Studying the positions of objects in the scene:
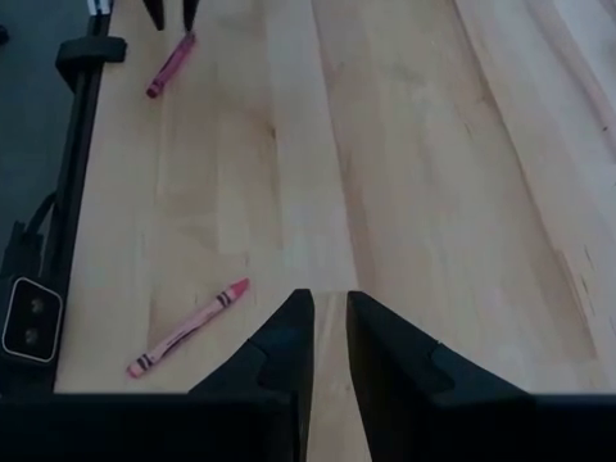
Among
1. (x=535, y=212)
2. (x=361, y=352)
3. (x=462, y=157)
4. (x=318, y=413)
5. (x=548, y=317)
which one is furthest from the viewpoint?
(x=462, y=157)

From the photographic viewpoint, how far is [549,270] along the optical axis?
0.287 metres

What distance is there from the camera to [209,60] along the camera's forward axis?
37.4 cm

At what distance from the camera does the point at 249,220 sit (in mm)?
302

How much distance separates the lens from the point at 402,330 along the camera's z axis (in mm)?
81

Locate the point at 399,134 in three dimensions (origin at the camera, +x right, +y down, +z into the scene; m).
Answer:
(0.073, -0.077, 0.338)

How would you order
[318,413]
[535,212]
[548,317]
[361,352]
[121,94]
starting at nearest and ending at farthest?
1. [361,352]
2. [318,413]
3. [548,317]
4. [535,212]
5. [121,94]

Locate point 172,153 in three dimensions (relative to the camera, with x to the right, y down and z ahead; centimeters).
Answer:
(-10.7, -6.1, 32.9)

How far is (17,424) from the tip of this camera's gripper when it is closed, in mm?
81

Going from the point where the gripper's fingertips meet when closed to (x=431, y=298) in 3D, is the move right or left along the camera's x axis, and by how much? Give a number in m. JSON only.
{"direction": "right", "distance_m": 0.074}

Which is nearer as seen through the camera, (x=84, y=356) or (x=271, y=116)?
(x=84, y=356)

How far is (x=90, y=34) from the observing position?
38.7 cm

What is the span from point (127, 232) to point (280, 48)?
0.706 ft

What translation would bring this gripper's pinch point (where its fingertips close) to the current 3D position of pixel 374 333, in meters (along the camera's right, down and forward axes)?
(0.006, 0.000, -0.029)

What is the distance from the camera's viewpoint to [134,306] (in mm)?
273

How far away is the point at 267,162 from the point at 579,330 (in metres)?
0.241

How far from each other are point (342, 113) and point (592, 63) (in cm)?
22.8

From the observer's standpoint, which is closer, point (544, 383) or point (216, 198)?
point (544, 383)

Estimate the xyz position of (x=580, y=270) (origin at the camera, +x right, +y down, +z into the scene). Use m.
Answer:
(0.184, 0.026, 0.287)

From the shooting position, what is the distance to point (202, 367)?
256mm

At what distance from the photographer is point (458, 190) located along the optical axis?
0.315 meters

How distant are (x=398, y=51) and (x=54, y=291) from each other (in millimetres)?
336

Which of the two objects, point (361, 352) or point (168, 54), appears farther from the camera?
point (168, 54)

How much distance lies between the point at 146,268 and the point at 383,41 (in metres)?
0.286

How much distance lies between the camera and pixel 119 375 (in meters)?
0.253

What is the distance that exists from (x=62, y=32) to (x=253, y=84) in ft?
5.468

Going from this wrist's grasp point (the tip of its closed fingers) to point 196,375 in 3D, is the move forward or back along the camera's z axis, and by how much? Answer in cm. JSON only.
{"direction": "forward", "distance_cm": 14.5}
